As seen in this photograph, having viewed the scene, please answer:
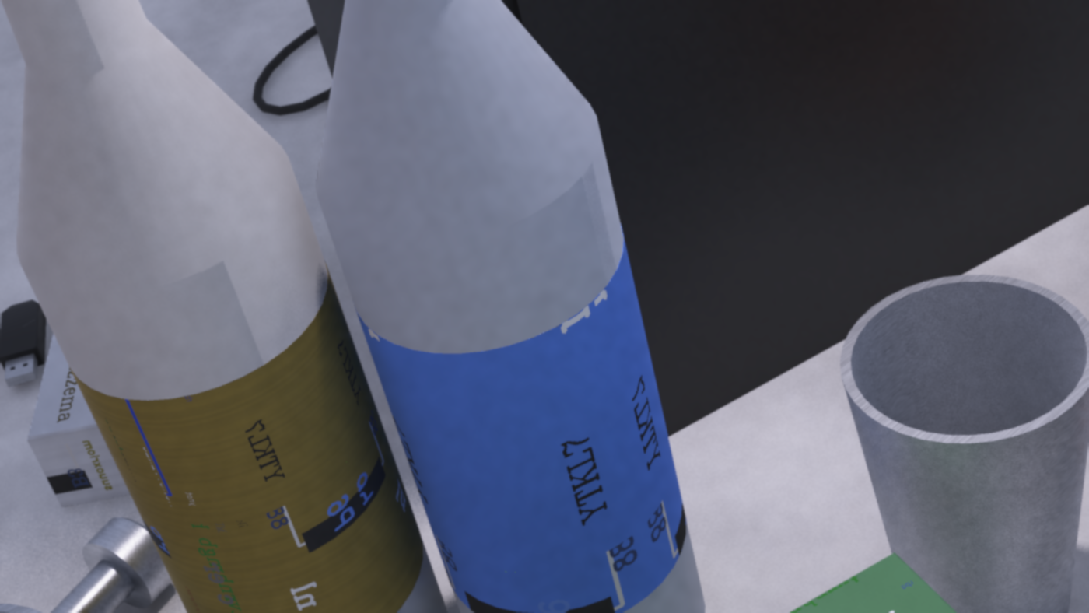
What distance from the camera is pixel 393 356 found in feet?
1.640

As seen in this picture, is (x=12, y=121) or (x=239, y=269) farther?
(x=12, y=121)

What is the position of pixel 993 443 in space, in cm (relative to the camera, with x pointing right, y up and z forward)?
(11.7, -3.6, 49.2)

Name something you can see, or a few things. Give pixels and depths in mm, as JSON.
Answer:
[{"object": "plug", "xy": [22, 341], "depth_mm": 773}]

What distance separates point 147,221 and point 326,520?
11.2 centimetres

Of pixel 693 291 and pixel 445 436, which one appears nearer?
pixel 445 436

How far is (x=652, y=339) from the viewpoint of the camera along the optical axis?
2.097ft

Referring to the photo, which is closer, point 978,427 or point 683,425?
point 978,427

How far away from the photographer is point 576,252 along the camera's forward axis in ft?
1.577

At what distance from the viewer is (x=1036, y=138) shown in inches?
26.99

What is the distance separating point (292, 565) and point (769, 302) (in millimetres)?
207

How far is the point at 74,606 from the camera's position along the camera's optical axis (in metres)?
0.628

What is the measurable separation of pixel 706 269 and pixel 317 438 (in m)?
0.171

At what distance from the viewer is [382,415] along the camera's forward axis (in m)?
0.707

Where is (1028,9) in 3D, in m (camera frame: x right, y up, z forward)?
(0.168, 0.103, 0.651)

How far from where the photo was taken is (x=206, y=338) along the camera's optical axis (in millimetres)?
486

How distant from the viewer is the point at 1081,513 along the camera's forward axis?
0.601m

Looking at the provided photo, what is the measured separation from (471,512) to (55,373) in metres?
0.245
